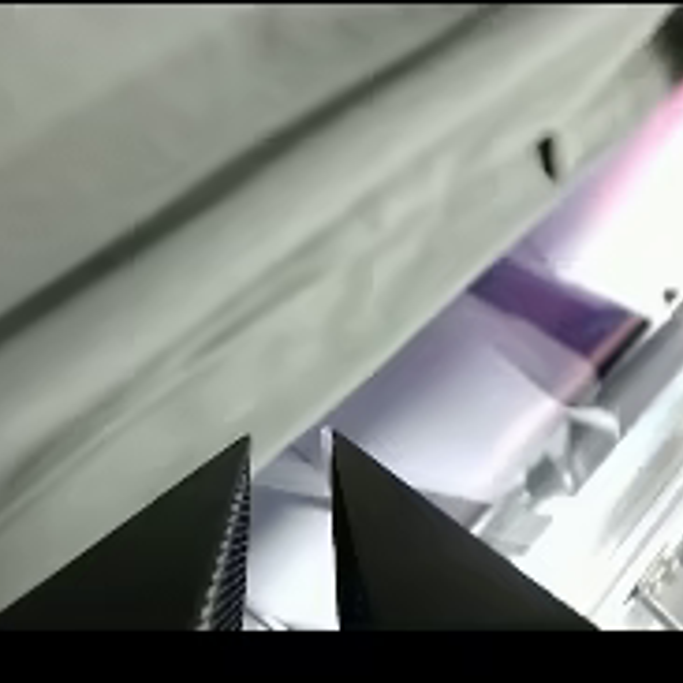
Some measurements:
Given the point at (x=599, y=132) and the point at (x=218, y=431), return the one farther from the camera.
the point at (x=599, y=132)
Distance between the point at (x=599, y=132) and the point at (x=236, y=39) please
approx. 7.8 inches
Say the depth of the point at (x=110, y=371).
approx. 8.8 inches
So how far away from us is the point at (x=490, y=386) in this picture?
approx. 15.9 inches
